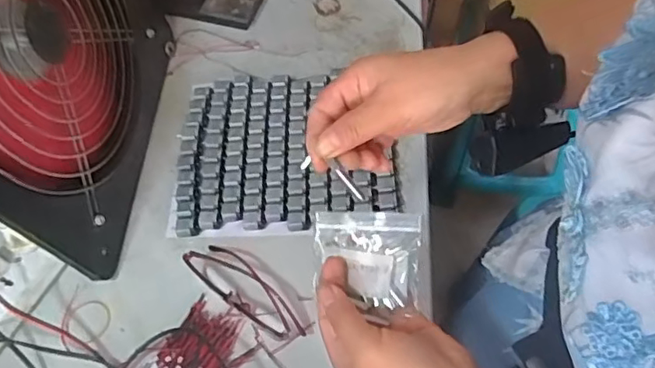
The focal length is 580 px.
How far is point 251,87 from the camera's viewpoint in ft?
2.28

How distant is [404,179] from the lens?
62.6cm

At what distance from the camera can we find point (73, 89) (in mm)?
560

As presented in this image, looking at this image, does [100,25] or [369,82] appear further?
[100,25]

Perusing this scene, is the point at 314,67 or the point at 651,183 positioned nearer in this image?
the point at 651,183

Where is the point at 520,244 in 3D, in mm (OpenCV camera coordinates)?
(161, 51, 474)

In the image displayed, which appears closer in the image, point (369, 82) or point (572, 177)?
point (572, 177)

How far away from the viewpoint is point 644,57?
0.26 meters

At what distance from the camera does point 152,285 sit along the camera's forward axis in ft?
1.93

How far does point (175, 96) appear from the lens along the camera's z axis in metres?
0.71

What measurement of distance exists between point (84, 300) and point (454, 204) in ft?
3.51

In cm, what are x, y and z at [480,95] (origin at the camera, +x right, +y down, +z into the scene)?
(9.9, -5.8, 37.4)

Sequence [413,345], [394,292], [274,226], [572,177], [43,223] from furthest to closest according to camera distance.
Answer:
[274,226], [43,223], [394,292], [413,345], [572,177]

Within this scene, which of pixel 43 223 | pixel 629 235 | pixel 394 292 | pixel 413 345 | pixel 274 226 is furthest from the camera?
pixel 274 226

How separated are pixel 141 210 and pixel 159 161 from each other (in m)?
0.06

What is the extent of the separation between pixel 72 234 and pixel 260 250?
17.9 centimetres

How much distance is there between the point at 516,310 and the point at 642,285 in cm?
22.8

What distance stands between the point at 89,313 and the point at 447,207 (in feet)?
3.49

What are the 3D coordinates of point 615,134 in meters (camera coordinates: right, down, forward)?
(0.124, -0.022, 0.245)

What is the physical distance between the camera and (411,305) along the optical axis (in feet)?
1.26

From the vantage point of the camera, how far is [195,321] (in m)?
0.56

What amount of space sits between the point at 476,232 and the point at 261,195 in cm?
94.9

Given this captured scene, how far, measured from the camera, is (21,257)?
1.928 feet
